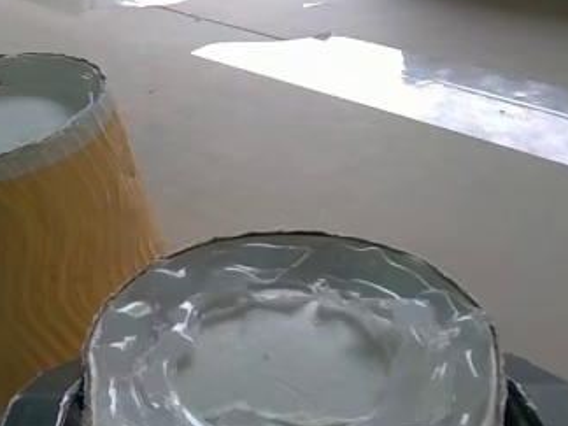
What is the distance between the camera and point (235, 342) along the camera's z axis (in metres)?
0.084

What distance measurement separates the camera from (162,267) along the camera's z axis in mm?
94

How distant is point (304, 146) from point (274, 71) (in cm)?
7.6

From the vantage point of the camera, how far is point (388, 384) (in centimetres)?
7.7

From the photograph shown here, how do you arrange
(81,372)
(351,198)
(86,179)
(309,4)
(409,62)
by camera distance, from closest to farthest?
(81,372)
(86,179)
(351,198)
(409,62)
(309,4)

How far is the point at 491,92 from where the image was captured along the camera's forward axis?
1.037 feet

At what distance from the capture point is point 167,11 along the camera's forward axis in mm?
431

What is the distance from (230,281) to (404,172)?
0.183m

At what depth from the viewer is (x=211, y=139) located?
0.296 meters

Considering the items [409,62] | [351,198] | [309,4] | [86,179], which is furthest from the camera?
[309,4]

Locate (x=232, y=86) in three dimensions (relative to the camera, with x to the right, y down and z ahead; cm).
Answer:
(-2.5, -6.0, 33.8)

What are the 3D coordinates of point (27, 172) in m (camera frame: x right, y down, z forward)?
(-0.052, -0.008, 0.138)

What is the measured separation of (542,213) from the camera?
24.1 cm

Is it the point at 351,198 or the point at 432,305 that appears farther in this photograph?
the point at 351,198

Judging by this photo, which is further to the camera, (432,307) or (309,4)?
(309,4)

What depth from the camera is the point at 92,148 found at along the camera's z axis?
0.148 metres

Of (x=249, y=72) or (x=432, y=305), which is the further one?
(x=249, y=72)

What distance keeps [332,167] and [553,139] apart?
0.085 meters

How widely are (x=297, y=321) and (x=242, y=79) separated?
0.878 ft

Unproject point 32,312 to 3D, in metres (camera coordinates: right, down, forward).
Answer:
(-0.057, 0.022, 0.150)

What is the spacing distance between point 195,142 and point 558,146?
141mm

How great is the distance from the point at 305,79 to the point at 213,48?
0.067m

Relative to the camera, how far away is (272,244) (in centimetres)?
9.8
